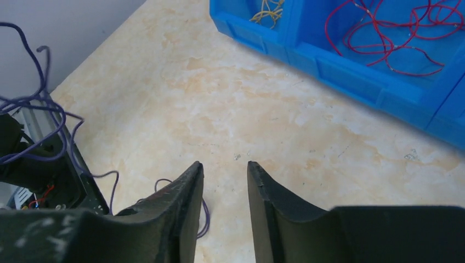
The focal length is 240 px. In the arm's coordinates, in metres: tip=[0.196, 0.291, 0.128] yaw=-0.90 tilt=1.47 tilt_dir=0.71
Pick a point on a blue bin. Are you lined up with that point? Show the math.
Blue bin: at (407, 96)
Where the gripper would land if lowered vertically: (270, 212)
Gap right in the picture ≈ 0.132 m
Gap up in the picture ≈ 0.062 m
Picture right, in the arm's axes = (cos(yaw), sin(yaw)) = (cos(-0.90), sin(-0.90)) = (0.622, -0.783)
Picture up, in the arm's axes = (-sin(yaw), cos(yaw)) = (0.783, 0.622)
Move = gap right × picture right + gap up × picture up = 0.132 × (0.622, -0.783) + 0.062 × (0.783, 0.622) = (0.131, -0.065) m
Target = tip + move = (0.196, 0.291) + (0.131, -0.065) = (0.327, 0.226) m
Distance to move = √(0.131² + (-0.065)²) = 0.146 m
Lined up (within 0.02 m)? 0.146 ≥ 0.02, so no
